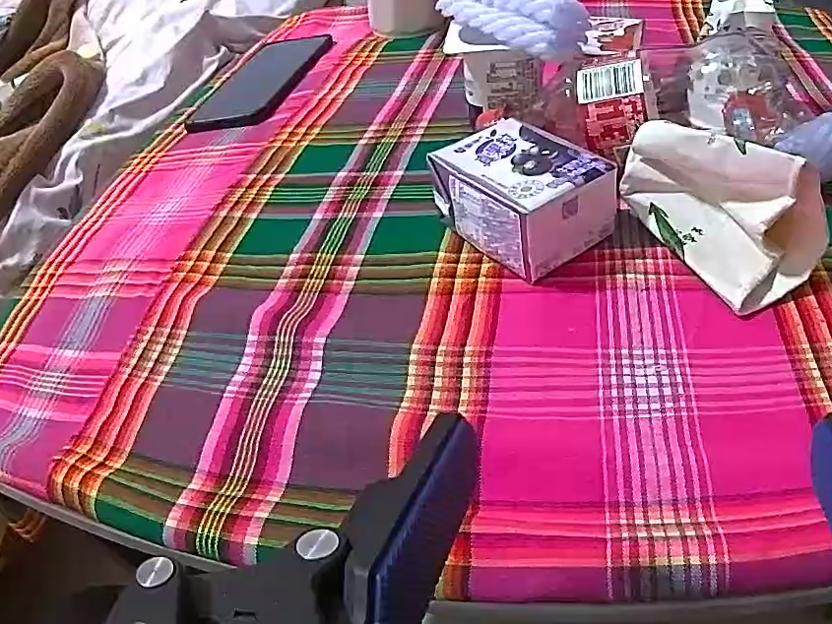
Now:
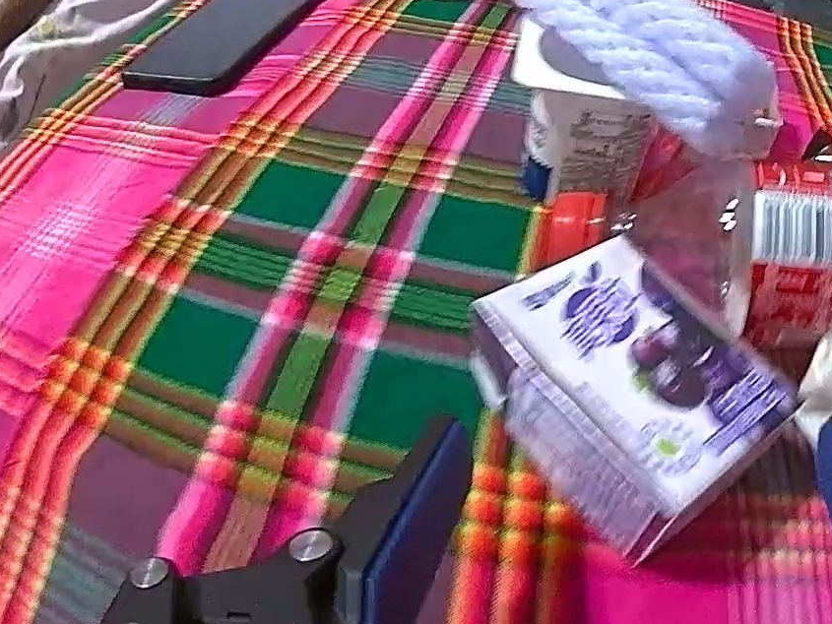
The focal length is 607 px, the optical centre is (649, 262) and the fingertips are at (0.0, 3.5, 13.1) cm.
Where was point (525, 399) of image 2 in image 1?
[456, 197]
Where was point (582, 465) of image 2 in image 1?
[485, 217]
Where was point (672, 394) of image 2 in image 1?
[531, 171]
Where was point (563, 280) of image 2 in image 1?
[476, 140]
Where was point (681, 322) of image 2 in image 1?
[541, 143]
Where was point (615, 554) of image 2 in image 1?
[522, 281]
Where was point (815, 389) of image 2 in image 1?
[633, 174]
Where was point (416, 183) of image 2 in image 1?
[401, 139]
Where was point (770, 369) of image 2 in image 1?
[595, 156]
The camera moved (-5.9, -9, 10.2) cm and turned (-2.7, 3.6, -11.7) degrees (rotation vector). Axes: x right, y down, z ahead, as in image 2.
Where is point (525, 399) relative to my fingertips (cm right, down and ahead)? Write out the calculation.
Match in image 1: (456, 197)
Lens distortion: small
Without the rotation = (456, 197) rotated by (2.7, -3.6, 11.7) degrees = (433, 123)
Shift in y = 123 − 399 = -276 px
Pixels from centre = 123 − 262 = -139 px
Depth = (focal length × move down − pixels from centre × move ahead) ÷ shift = (607 × (-9) − (-139) × 10.2) ÷ (-276) = (-5463 − (-1417.8)) ÷ (-276) = -4045.2 ÷ (-276) = 14.7 cm
Right of the camera ≈ -3.1 cm
Down from the camera ≈ 3.4 cm
From the fingertips = (right, down, depth) − fingertips = (-3.1, 3.4, 14.7) − (0.0, 3.5, 13.1) = (-3.1, -0.1, 1.6) cm
Between the fingers? no
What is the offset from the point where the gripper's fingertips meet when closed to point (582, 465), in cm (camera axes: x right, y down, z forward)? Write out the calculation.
Match in image 1: (485, 217)
Lens distortion: small
Without the rotation = (485, 217) rotated by (2.7, -3.6, 11.7) degrees = (458, 150)
Shift in y = 150 − 465 = -315 px
Pixels from centre = 150 − 262 = -112 px
Depth = (focal length × move down − pixels from centre × move ahead) ÷ shift = (607 × (-9) − (-112) × 10.2) ÷ (-315) = (-5463 − (-1142.4)) ÷ (-315) = -4320.6 ÷ (-315) = 13.7 cm
Right of the camera ≈ -1.6 cm
Down from the camera ≈ 4.8 cm
From the fingertips = (right, down, depth) − fingertips = (-1.6, 4.8, 13.7) − (0.0, 3.5, 13.1) = (-1.6, 1.3, 0.6) cm
Between the fingers? maybe
